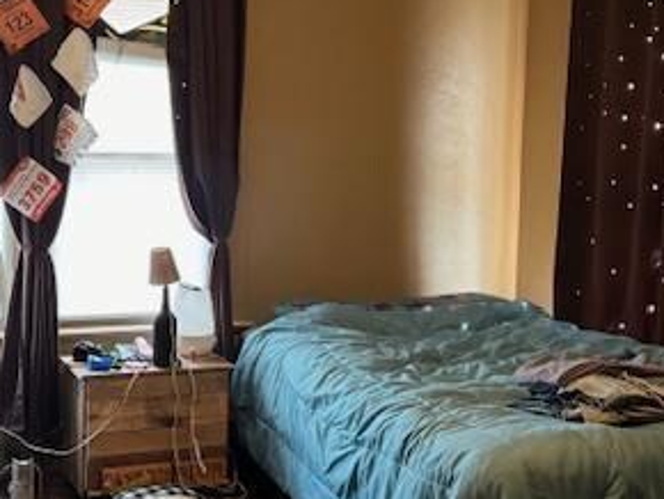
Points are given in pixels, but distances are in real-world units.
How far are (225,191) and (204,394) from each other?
863 mm

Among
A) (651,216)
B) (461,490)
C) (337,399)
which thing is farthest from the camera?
(651,216)

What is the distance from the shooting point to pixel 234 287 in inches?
182

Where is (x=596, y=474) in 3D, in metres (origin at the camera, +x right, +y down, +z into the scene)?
(0.66, 0.57, 2.80)

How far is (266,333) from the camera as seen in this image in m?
4.22

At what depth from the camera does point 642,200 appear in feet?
14.2

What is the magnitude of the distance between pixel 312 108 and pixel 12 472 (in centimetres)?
201

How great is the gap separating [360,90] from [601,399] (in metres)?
2.13

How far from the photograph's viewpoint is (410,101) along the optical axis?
490cm

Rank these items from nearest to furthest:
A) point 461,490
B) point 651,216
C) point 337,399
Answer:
point 461,490 → point 337,399 → point 651,216

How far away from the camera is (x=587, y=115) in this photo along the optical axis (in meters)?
4.58

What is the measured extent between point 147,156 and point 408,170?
4.07 feet

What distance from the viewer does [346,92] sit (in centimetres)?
477

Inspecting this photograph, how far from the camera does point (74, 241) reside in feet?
14.2

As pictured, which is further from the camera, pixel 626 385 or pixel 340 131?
pixel 340 131

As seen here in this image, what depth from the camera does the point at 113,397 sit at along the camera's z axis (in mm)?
3963

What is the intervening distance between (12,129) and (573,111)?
7.72ft

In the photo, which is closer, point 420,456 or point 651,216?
point 420,456

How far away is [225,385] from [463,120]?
177cm

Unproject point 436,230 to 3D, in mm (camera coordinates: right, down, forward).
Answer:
(476, -93, 5027)

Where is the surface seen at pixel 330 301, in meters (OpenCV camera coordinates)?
(-0.01, 0.23, 4.82)

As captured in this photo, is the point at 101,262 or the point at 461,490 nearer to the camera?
the point at 461,490

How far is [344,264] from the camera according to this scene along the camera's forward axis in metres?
4.86
